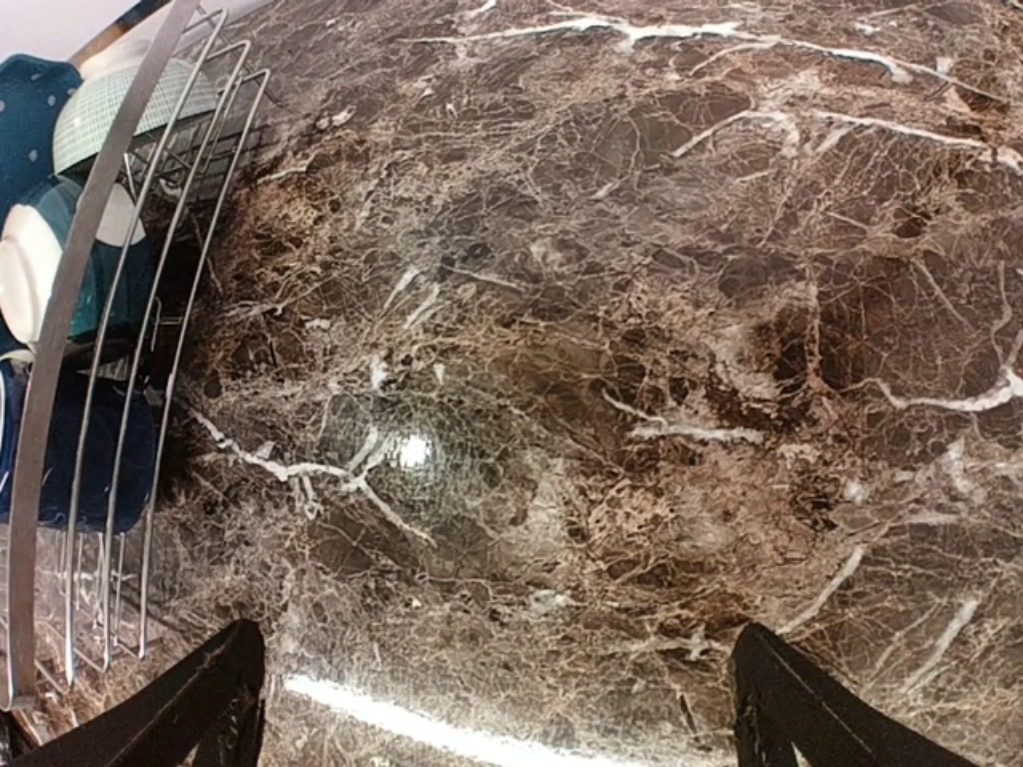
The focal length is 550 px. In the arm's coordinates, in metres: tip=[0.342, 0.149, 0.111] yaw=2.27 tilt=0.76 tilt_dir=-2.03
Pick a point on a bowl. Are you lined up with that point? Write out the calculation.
Bowl: at (87, 115)
Spot straight below the gripper: (599, 589)
Error right in the image: about -0.223 m
Error up in the image: about 0.214 m
Image right, in the arm's axes = (cos(yaw), sin(yaw)) = (cos(2.27), sin(2.27)) = (-0.644, 0.765)
Image up, in the arm's axes = (-sin(yaw), cos(yaw)) = (-0.765, -0.644)
Move = error right * image right + error up * image up = -0.223 * (-0.644, 0.765) + 0.214 * (-0.765, -0.644) = (-0.020, -0.308) m
Goal = tip + move = (0.342, 0.149) + (-0.020, -0.308) = (0.322, -0.159) m
Length of the move = sqrt((-0.020)^2 + (-0.308)^2) = 0.309 m
Lined up (within 0.02 m)? 0.309 >= 0.02, so no
